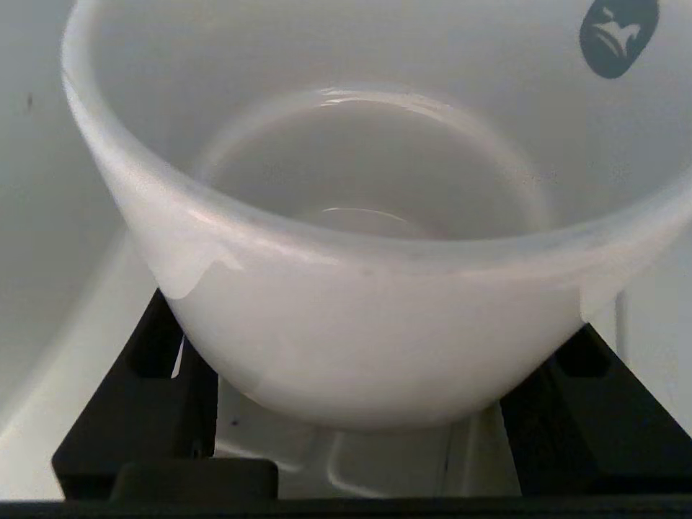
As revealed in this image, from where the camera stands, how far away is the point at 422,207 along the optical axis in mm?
130

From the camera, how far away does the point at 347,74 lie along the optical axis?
0.383 ft

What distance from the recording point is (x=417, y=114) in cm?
12.2

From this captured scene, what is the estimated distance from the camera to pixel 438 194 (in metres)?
0.127

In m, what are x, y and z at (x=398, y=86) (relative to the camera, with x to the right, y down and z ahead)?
(0.013, -0.044, 0.119)

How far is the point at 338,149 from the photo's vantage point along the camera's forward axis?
12.7cm

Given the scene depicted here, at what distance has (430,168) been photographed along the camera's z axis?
0.126 metres

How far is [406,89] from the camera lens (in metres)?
0.119

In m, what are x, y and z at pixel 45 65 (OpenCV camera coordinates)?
(-0.100, -0.065, 0.147)

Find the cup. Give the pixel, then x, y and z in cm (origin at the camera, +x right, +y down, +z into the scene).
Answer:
(395, 181), at (1.3, -2.2, 13.0)

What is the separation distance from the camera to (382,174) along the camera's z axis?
130mm
